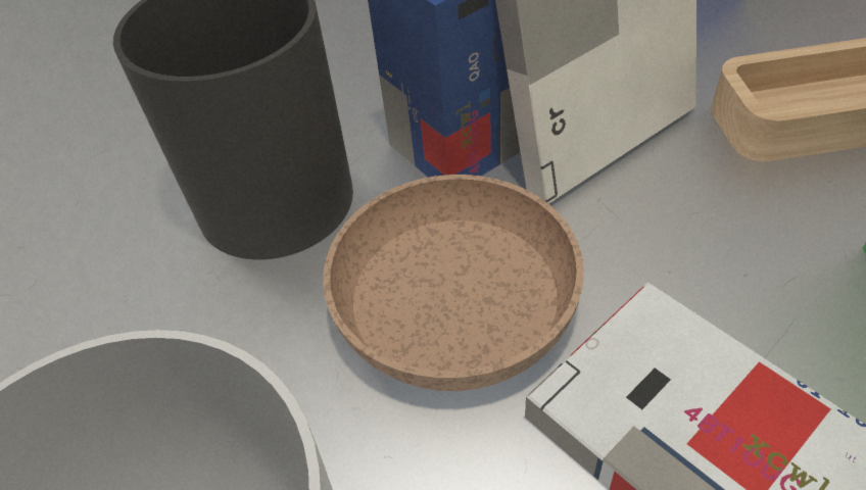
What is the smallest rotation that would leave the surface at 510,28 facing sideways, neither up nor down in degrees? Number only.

0

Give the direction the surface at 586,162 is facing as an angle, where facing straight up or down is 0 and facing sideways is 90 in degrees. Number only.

76

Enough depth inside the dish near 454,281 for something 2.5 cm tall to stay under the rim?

No

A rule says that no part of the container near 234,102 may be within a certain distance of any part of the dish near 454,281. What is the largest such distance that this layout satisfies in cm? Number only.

1.6

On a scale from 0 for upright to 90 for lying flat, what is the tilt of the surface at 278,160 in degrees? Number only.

1

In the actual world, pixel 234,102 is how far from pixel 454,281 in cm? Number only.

9.8

